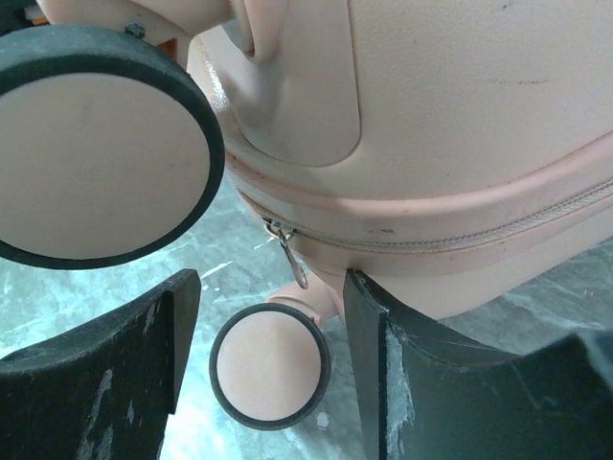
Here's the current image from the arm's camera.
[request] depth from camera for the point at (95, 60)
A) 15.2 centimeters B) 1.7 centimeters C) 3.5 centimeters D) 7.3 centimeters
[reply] D
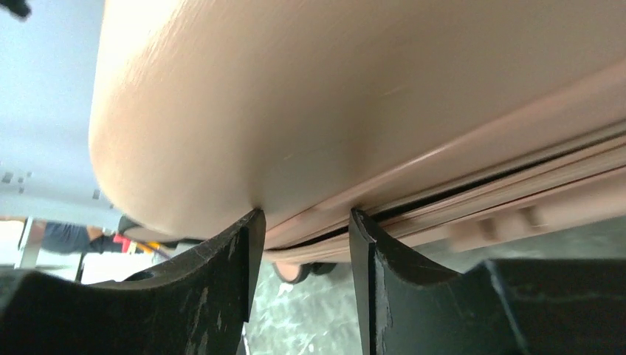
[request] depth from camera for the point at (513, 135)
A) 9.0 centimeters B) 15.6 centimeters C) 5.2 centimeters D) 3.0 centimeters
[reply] A
